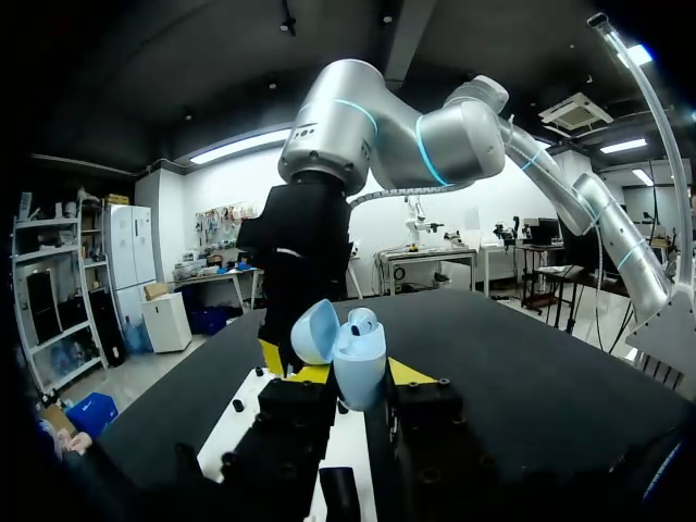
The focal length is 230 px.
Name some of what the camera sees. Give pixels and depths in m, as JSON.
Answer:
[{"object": "pale earbud", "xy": [363, 321], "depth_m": 0.116}, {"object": "case", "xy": [359, 369], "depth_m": 0.085}]

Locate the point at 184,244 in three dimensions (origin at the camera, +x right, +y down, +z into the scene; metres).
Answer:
(-2.946, -0.488, 2.900)

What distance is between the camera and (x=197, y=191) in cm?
284.8

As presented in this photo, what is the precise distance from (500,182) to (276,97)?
351.4cm

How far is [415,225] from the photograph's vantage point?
2587 mm

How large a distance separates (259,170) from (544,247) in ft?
12.642

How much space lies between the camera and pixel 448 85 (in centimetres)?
218.3

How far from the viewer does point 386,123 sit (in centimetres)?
21.9

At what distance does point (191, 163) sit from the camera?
2.644m

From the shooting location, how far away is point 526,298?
7.662 feet

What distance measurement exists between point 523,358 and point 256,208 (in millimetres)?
3363

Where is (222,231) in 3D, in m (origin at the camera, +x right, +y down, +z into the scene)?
(-2.106, -0.637, 2.913)

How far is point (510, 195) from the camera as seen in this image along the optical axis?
2958mm

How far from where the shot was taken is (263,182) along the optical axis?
2.892 meters

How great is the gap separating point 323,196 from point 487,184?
360.1 centimetres

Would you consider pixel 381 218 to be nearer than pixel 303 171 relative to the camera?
No

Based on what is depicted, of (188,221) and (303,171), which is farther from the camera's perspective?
(188,221)

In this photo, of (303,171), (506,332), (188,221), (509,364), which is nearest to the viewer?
(303,171)
